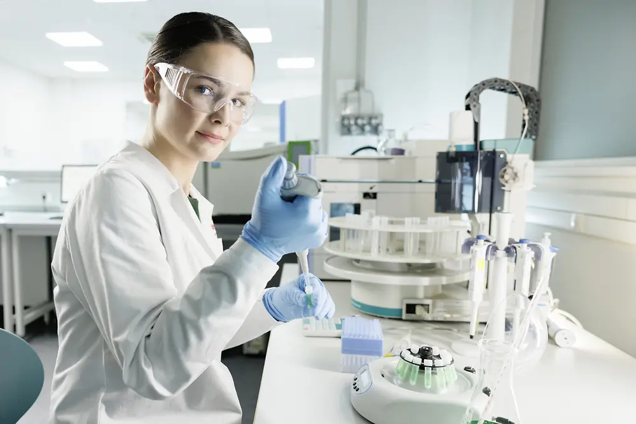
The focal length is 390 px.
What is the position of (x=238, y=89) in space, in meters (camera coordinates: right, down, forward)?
(-0.15, -0.23, 0.71)

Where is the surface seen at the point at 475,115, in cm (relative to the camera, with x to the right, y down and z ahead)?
(51, -31, 125)

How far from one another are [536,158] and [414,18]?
1366mm

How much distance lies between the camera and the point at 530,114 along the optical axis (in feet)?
4.19

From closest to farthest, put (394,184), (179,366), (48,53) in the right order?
(179,366)
(394,184)
(48,53)

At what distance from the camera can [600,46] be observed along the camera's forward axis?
1.52 metres

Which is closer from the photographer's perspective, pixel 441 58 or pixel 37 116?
pixel 441 58

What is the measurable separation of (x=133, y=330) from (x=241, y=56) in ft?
1.64

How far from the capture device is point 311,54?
5.29 metres

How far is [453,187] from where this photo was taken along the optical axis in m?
1.26

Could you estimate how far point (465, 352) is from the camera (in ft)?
3.26

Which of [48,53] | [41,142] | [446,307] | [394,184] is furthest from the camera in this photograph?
[41,142]

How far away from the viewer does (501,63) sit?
6.87 feet

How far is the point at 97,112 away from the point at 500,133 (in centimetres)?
664

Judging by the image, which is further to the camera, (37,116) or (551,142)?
(37,116)

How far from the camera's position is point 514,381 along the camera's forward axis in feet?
2.83

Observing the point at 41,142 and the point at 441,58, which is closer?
the point at 441,58

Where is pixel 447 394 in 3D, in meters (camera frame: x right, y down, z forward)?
(0.23, 0.33, 0.70)

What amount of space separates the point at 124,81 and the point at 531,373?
7249mm

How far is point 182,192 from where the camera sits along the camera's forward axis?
787 millimetres

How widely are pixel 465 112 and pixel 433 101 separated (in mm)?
1568

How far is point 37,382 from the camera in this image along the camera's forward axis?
2.67 ft

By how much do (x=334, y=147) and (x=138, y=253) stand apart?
92.4 inches
